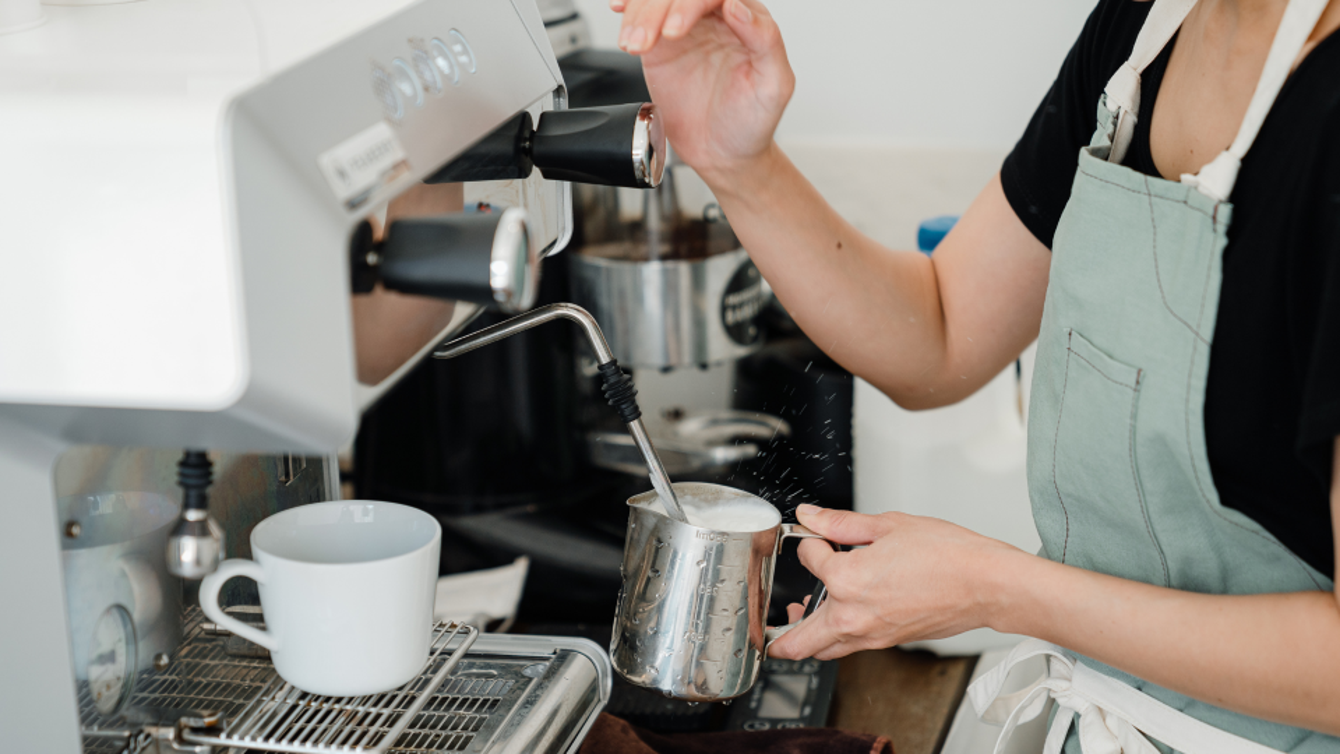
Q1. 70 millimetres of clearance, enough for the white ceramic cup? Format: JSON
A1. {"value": false}

